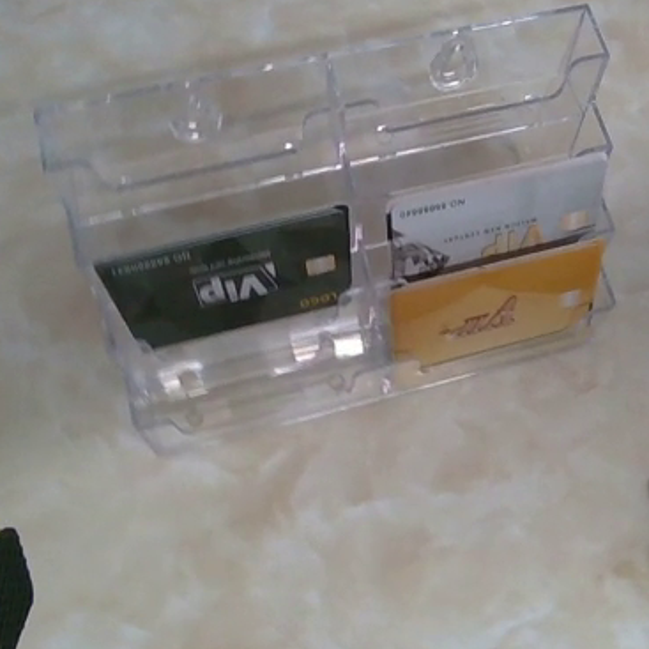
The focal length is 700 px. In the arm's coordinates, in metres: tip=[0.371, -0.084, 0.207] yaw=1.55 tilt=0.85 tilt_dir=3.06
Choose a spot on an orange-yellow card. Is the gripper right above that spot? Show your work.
Orange-yellow card: pixel (488, 310)
Where the gripper would land: (331, 592)
Gap right in the image ≈ 0.060 m
Gap up in the image ≈ 0.106 m
Image right, in the arm's axes = (cos(yaw), sin(yaw)) = (cos(1.55), sin(1.55)) = (0.021, 1.000)
Image up, in the arm's axes = (-sin(yaw), cos(yaw)) = (-1.000, 0.021)
Move = gap right · image right + gap up · image up = 0.060 · (0.021, 1.000) + 0.106 · (-1.000, 0.021) = (-0.105, 0.062) m
New position = tip + move = (0.371, -0.084) + (-0.105, 0.062) = (0.266, -0.022) m
Length of the move = √((-0.105)² + 0.062²) = 0.122 m
Lined up (within 0.02 m)? 0.122 ≥ 0.02, so no
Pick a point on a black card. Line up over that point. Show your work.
Black card: pixel (223, 283)
Where the gripper would land: (331, 592)
Gap right in the image ≈ -0.044 m
Gap up in the image ≈ 0.105 m
Image right, in the arm's axes = (cos(yaw), sin(yaw)) = (cos(1.55), sin(1.55)) = (0.021, 1.000)
Image up, in the arm's axes = (-sin(yaw), cos(yaw)) = (-1.000, 0.021)
Move = gap right · image right + gap up · image up = -0.044 · (0.021, 1.000) + 0.105 · (-1.000, 0.021) = (-0.106, -0.042) m
New position = tip + move = (0.371, -0.084) + (-0.106, -0.042) = (0.265, -0.126) m
Length of the move = √((-0.106)² + (-0.042)²) = 0.114 m
Already lined up (within 0.02 m)? 0.114 ≥ 0.02, so no
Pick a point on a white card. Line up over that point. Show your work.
White card: pixel (497, 213)
Where the gripper would land: (331, 592)
Gap right in the image ≈ 0.058 m
Gap up in the image ≈ 0.134 m
Image right, in the arm's axes = (cos(yaw), sin(yaw)) = (cos(1.55), sin(1.55)) = (0.021, 1.000)
Image up, in the arm's axes = (-sin(yaw), cos(yaw)) = (-1.000, 0.021)
Move = gap right · image right + gap up · image up = 0.058 · (0.021, 1.000) + 0.134 · (-1.000, 0.021) = (-0.133, 0.061) m
New position = tip + move = (0.371, -0.084) + (-0.133, 0.061) = (0.238, -0.023) m
Length of the move = √((-0.133)² + 0.061²) = 0.146 m
Already lined up (within 0.02 m)? 0.146 ≥ 0.02, so no
